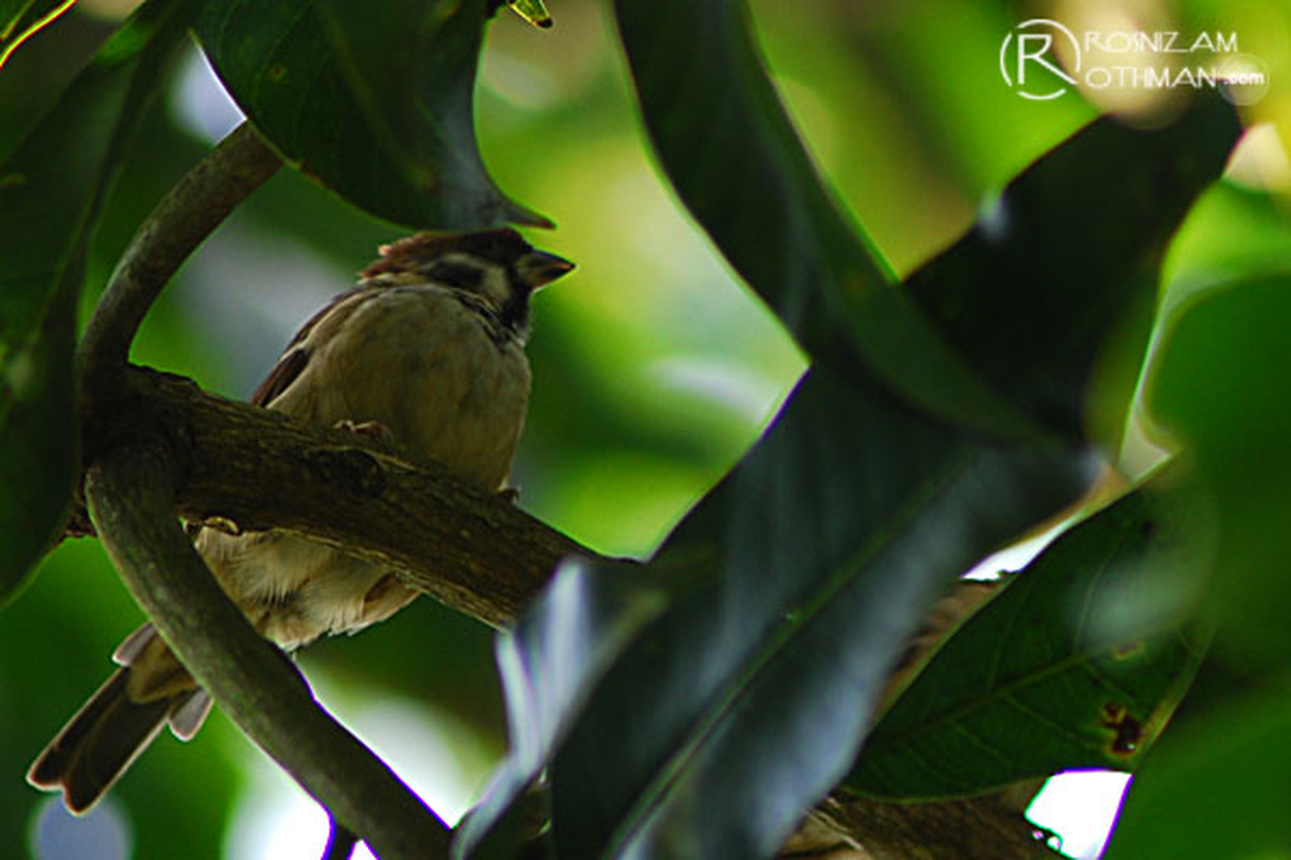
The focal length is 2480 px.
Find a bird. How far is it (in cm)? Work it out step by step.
Location: (360, 383)
Endpoints: (72, 809), (523, 241)
Apparent size = sqrt((523 - 72)^2 + (809 - 241)^2) = 725 px
Real size ≈ 13.0 cm
Depth = focal length * real size / apparent size = 2480 * 13.0 / 725 = 44.5 cm
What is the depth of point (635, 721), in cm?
21.5
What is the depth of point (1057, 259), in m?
0.213
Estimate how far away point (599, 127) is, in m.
0.627
